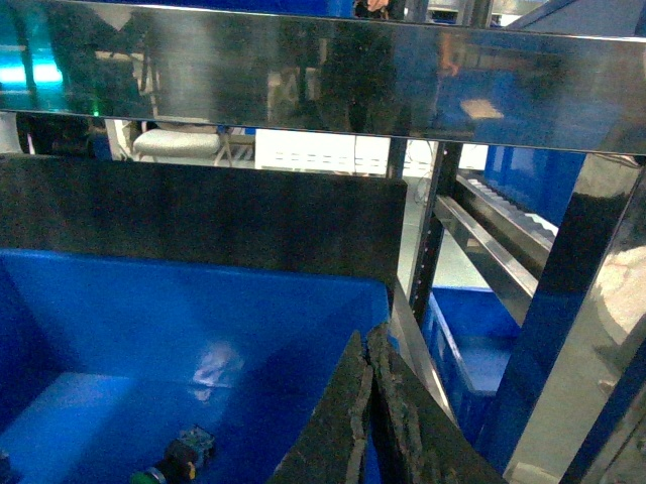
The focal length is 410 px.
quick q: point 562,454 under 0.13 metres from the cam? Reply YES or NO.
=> NO.
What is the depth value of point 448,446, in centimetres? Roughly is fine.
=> I'd say 6 centimetres.
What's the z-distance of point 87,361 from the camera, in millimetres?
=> Roughly 510 millimetres from the viewpoint.
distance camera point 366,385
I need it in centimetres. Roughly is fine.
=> About 7 centimetres.
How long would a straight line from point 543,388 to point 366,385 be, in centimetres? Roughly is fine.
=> I get 18 centimetres.
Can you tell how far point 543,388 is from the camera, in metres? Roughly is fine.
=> Around 0.21 metres.
